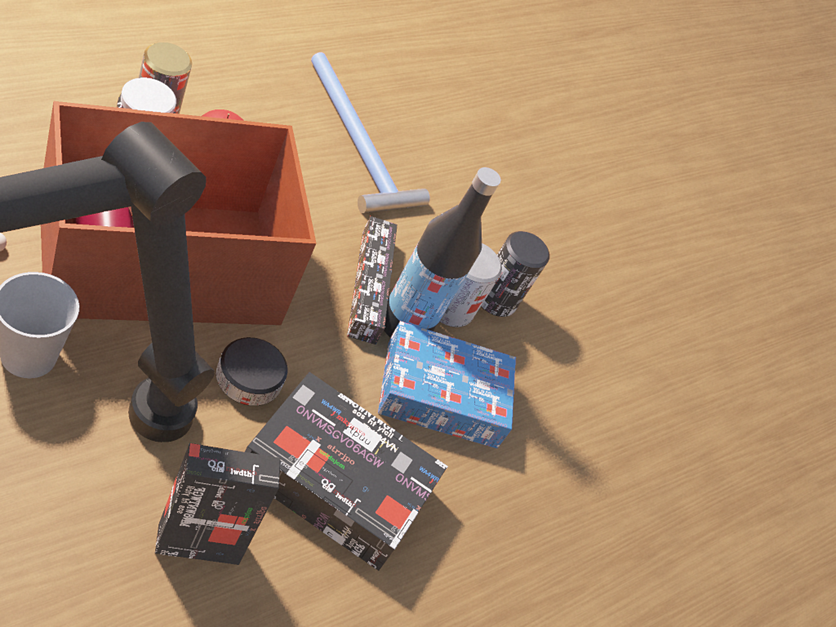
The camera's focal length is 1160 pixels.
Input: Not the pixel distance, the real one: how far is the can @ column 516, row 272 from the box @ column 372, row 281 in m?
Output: 0.20 m
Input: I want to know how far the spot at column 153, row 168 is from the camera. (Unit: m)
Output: 0.92 m
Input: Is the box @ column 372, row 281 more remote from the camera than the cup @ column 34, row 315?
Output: yes
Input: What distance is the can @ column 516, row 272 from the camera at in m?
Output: 1.60 m
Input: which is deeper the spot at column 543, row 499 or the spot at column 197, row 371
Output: the spot at column 543, row 499
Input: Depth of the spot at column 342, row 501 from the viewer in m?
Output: 1.33 m
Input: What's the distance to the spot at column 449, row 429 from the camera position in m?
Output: 1.51 m
